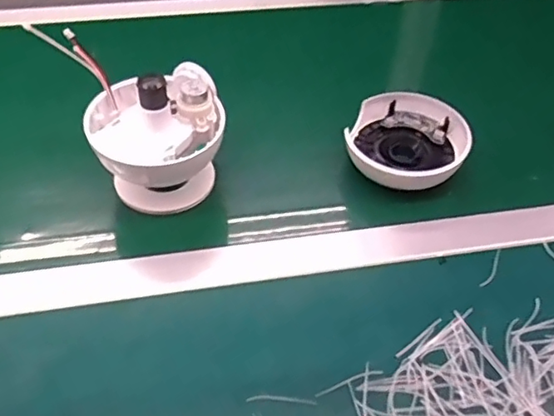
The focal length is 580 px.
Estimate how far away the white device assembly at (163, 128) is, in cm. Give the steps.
Endpoints: (177, 65), (176, 213)
Actual size ≈ 13.1 cm
Size in the image = √((177 - 176)² + (213 - 65)²) = 148 px
Depth = focal length · actual size / size in the image = 580 · 13.1 / 148 = 51.3 cm
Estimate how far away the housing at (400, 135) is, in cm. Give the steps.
Endpoints: (344, 138), (473, 138)
Actual size ≈ 12.4 cm
Size in the image = 473 - 344 = 129 px
Depth = focal length · actual size / size in the image = 580 · 12.4 / 129 = 55.8 cm
